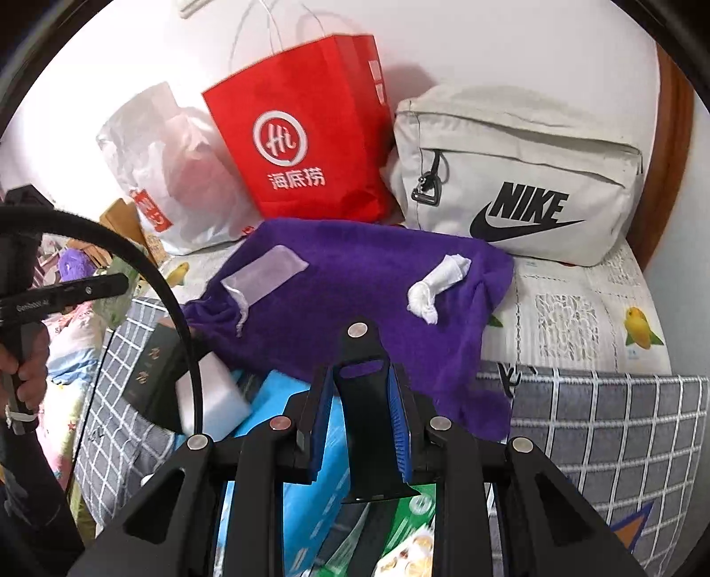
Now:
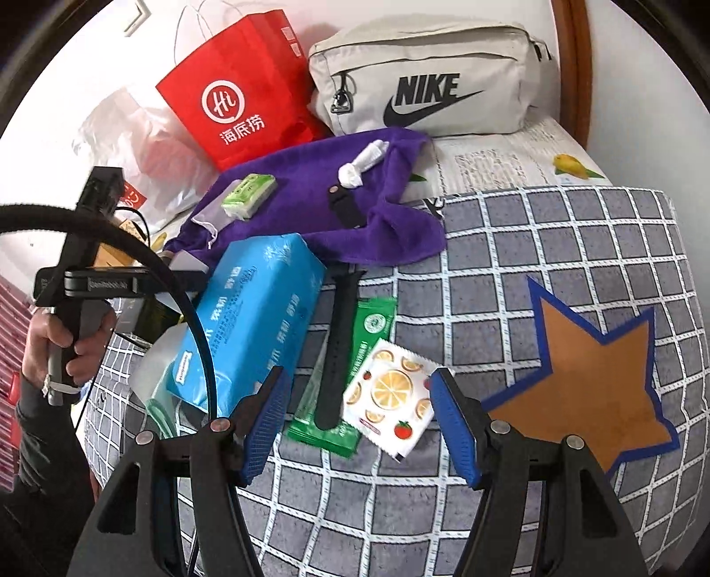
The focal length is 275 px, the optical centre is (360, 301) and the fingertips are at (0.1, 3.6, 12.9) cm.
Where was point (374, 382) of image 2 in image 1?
[410, 562]
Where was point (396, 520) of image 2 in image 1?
out of view
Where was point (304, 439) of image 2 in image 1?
out of view
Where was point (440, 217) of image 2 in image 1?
[511, 396]
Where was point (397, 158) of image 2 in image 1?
[482, 299]
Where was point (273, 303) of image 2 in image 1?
[316, 503]
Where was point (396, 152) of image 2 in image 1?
[482, 289]
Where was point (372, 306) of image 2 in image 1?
[421, 490]
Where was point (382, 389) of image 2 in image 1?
[417, 569]
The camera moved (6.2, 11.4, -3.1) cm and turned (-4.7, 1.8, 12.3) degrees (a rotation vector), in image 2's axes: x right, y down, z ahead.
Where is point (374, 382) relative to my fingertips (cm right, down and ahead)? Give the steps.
In image 1: (410, 562)
Lens distortion: too large to triangulate
Estimated depth ≈ 17.6 cm
Right of the camera = (x - centre x) × depth / focal length = (374 - 360) × 17.6 / 275 = 0.9 cm
Down from the camera = (y - centre y) × depth / focal length = (382 - 301) × 17.6 / 275 = 5.2 cm
From the fingertips = (right, down, depth) - fingertips = (0.9, 5.2, 17.6) - (0.1, 3.6, 12.9) = (0.8, 1.6, 4.7) cm
Between the fingers? no
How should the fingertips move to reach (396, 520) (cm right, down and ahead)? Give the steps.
In image 1: out of view, so can't triangulate
Estimated depth ≈ 12.6 cm
Right of the camera ≈ 2.2 cm
Down from the camera ≈ 13.2 cm
From the fingertips = (right, down, depth) - fingertips = (2.2, 13.2, 12.6) - (0.1, 3.6, 12.9) = (2.1, 9.6, -0.3) cm
Between the fingers? no
